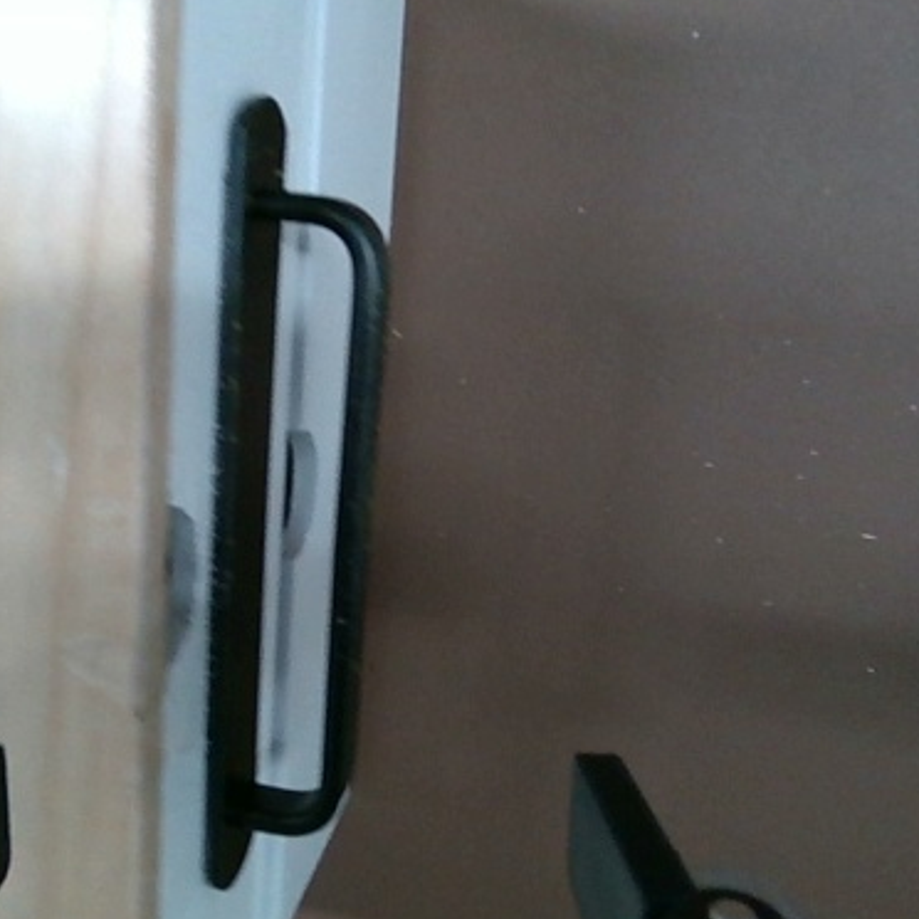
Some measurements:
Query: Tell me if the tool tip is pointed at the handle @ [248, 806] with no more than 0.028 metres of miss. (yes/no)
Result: no
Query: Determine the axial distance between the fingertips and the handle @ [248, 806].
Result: About 7.6 centimetres along the axis.
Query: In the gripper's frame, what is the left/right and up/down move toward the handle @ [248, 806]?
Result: It's 1.6 centimetres left and 3.7 centimetres down.
